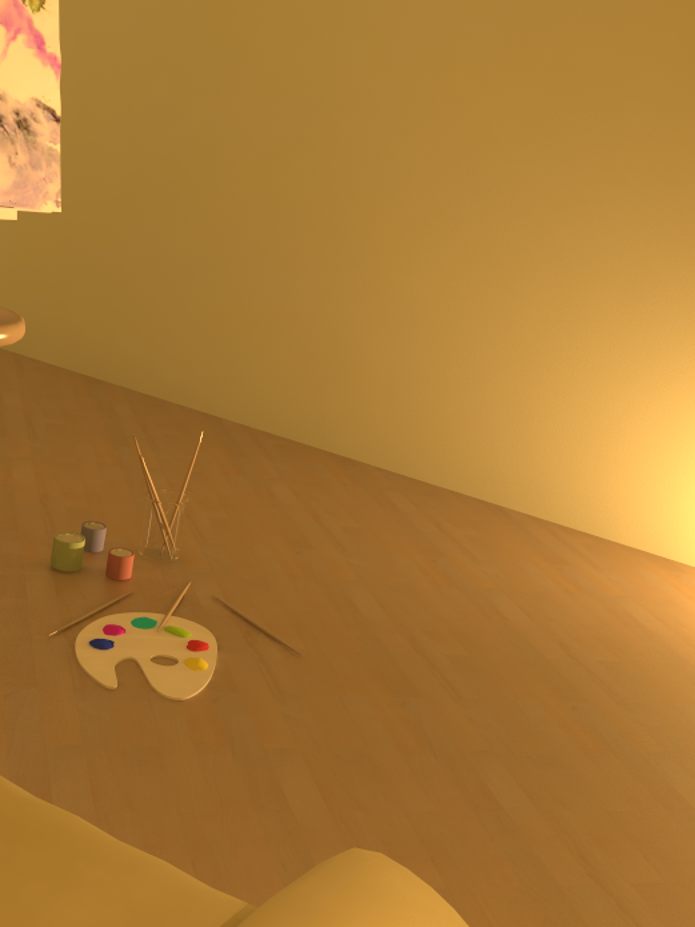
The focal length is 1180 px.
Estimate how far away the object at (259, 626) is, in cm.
263.2
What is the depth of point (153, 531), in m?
2.867
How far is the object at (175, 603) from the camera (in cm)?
265.1
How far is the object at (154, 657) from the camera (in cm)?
242.0
